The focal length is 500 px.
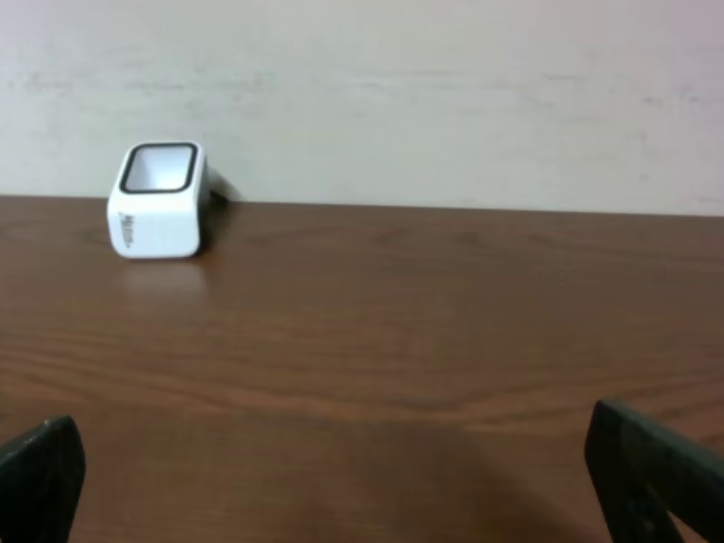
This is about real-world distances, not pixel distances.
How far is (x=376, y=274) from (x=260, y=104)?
0.243 metres

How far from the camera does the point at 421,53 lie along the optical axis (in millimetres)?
523

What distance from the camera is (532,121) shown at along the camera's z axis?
55.4 centimetres

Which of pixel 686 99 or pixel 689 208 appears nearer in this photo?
pixel 686 99

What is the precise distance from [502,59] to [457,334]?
301 mm

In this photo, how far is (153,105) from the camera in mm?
563

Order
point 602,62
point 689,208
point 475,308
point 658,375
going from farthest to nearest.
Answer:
point 689,208 > point 602,62 > point 475,308 > point 658,375

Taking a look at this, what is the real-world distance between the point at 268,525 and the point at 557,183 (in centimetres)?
48.9

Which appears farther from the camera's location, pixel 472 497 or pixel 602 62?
pixel 602 62

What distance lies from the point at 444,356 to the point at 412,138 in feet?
0.938

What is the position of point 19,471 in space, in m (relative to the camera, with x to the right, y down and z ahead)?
(-0.054, 0.031, 0.074)

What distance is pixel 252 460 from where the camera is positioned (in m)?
0.291

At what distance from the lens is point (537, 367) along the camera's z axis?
0.373 m

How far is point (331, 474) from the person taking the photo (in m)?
0.287

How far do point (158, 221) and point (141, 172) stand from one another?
6.5 centimetres

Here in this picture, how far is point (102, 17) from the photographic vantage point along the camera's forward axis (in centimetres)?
51.6

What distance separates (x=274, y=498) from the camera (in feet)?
0.889

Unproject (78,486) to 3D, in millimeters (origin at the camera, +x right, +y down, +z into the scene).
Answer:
(-55, 41, 92)

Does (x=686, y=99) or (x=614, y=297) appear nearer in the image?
(x=614, y=297)

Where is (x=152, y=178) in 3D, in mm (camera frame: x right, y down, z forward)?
(-210, -93, 486)

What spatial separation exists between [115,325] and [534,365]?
0.329 metres

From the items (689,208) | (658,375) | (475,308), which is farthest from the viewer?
(689,208)

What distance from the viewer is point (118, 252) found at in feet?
1.639
